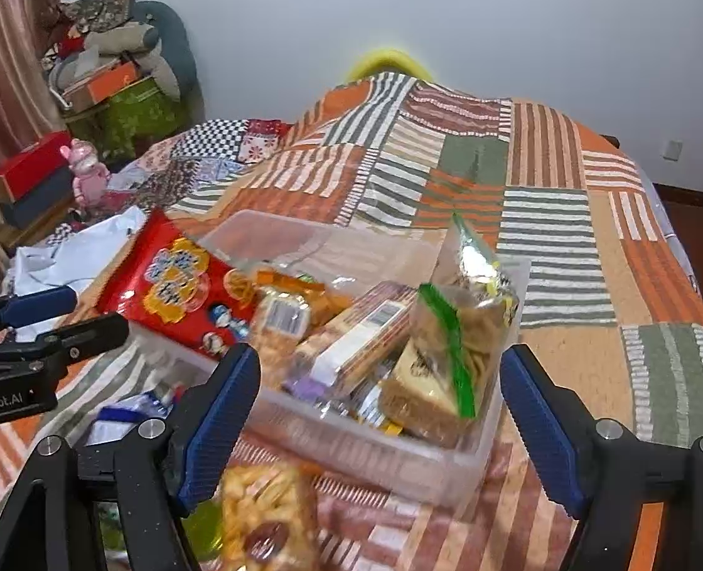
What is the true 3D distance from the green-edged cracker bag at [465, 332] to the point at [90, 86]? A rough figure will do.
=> 159 centimeters
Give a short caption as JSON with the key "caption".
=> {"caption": "A clear plastic bin of packaged snacks on a patchwork-covered bed"}
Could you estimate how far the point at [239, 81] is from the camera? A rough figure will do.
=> 150 centimeters
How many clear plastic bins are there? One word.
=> One
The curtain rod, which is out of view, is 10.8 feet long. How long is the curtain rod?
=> The curtain rod is 10.8 feet long.
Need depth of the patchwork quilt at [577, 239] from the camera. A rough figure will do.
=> 40 centimeters
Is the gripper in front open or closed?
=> The gripper is open.
